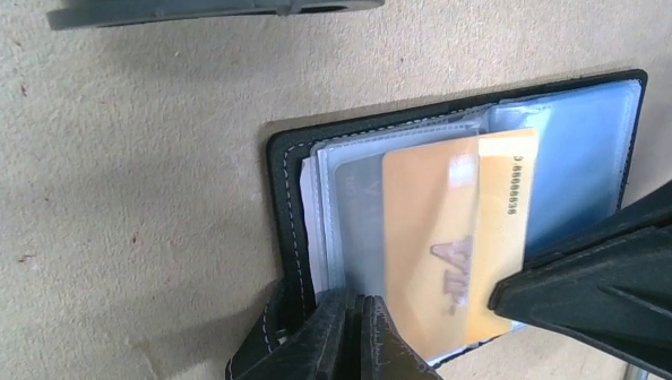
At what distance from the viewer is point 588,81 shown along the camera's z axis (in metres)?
0.178

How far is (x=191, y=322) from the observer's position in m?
0.135

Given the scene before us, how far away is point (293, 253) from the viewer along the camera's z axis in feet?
0.447

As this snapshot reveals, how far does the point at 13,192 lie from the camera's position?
107 mm

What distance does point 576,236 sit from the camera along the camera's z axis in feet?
0.562

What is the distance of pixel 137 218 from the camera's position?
4.73 inches

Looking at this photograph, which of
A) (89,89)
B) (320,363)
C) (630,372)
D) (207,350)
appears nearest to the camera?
(320,363)

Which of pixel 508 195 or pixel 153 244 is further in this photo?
pixel 508 195

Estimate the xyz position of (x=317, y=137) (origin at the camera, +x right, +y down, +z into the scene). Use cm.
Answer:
(-0.5, -1.4, 13.2)

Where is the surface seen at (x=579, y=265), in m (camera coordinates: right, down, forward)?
(0.085, 0.026, 0.161)

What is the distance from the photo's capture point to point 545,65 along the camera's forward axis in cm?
16.8

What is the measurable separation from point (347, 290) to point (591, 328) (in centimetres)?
9.6

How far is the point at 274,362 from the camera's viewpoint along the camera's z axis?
89mm

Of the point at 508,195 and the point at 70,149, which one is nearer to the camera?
the point at 70,149

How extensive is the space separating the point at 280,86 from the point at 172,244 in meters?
0.048

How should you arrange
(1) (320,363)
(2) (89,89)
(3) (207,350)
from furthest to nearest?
(3) (207,350) → (2) (89,89) → (1) (320,363)

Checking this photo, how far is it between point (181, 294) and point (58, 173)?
0.042m

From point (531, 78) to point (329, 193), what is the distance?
0.087 m

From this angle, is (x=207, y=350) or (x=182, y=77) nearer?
(x=182, y=77)

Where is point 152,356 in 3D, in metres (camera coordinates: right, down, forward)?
(-0.049, 0.045, 0.132)

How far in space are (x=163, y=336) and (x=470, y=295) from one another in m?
0.100

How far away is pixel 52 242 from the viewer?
4.46 inches

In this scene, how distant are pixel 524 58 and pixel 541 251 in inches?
2.80
